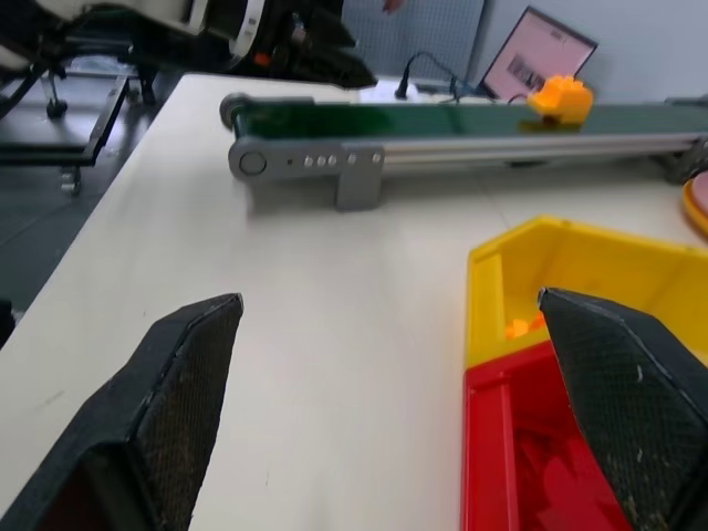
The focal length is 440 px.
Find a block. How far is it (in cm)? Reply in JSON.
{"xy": [560, 96], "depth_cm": 46.7}
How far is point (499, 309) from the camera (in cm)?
28.0
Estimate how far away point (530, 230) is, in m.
0.306
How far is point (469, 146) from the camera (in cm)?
42.0
